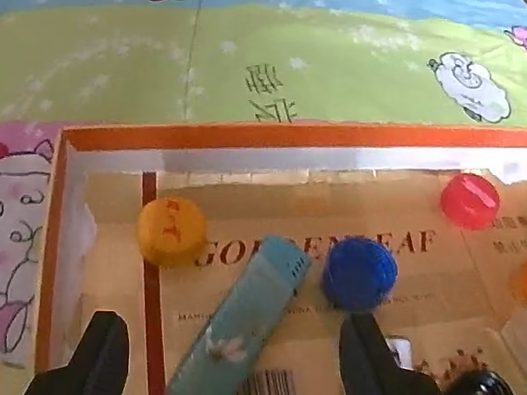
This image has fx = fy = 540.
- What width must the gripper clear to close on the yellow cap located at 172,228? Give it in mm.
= 29
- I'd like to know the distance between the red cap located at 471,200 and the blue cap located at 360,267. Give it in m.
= 0.078
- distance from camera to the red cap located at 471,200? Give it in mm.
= 246
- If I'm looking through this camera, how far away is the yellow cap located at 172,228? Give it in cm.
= 21.7
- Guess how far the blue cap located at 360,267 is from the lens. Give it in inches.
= 8.3
